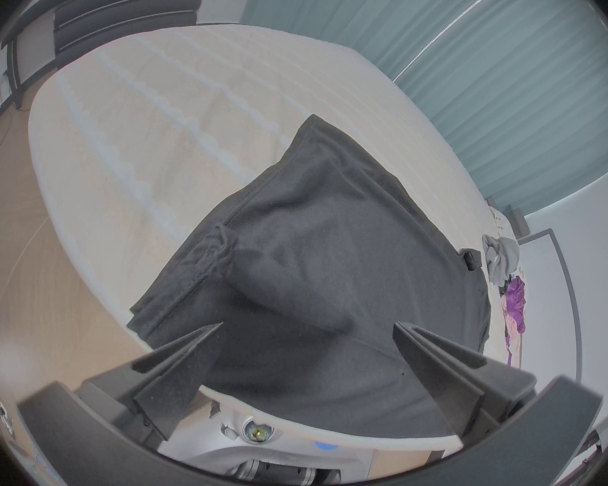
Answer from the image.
need distance the surface at <424, 319> to the surface at <458, 110>
[A] 96.3 cm
[B] 159.7 cm
B
Guess how far the surface at <458, 110> is from the lens.
[A] 54.3 cm
[B] 140.0 cm
[C] 87.2 cm
[D] 224.8 cm
C
How far is the surface at <192, 360> away from the surface at <446, 285>?
[A] 62.5 cm
[B] 18.6 cm
[C] 34.1 cm
[D] 10.2 cm
C
Tell me how far into the scene the surface at <446, 285> sits, measured from the camera.
[A] 131.8 cm
[B] 25.1 cm
[C] 43.6 cm
[D] 75.8 cm
B
What depth does the camera see the surface at <255, 318> at?
[A] 11.9 cm
[B] 25.6 cm
A
Please identify which of the surface at <474, 191> and the surface at <192, 360> is nearest the camera.
[A] the surface at <474, 191>
[B] the surface at <192, 360>
B
I'm wondering how far the surface at <351, 396> is from the surface at <255, 318>.
[A] 6.4 cm
[B] 3.7 cm
[C] 2.2 cm
[D] 11.0 cm
D
